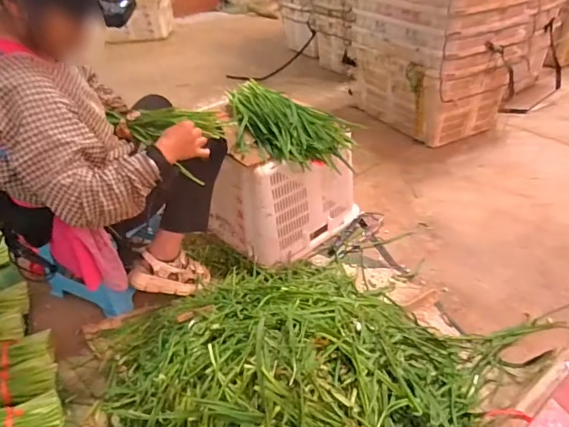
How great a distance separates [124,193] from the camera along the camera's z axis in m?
0.905

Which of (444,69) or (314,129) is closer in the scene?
(314,129)

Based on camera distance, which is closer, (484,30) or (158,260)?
(158,260)

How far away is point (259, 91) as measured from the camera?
1.506 meters

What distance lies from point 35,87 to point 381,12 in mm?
1669

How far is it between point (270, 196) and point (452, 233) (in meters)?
0.707

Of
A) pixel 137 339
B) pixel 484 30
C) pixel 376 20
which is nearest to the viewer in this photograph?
pixel 137 339

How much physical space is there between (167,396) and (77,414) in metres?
0.292

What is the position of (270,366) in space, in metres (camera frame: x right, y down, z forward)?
(-0.027, 0.300, 0.846)

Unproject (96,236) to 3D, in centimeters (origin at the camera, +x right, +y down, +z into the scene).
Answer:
(-46.1, 5.7, 105.6)

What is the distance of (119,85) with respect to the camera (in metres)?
2.307

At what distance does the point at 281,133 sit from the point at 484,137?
1.291 meters

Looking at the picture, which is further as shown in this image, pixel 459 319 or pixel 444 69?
pixel 444 69

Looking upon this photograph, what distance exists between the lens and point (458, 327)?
3.869 ft

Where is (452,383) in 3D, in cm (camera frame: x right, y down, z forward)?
(39.1, 39.7, 100.5)

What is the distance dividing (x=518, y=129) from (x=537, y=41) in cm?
57.7

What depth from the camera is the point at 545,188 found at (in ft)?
5.472

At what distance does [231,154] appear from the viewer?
126.5 centimetres

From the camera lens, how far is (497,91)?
76.55 inches

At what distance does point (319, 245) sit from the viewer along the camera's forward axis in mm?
1481

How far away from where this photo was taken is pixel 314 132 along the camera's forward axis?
1265 millimetres

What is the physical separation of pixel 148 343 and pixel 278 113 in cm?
77.4

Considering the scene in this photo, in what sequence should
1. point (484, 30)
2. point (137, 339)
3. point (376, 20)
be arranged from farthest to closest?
point (376, 20)
point (484, 30)
point (137, 339)
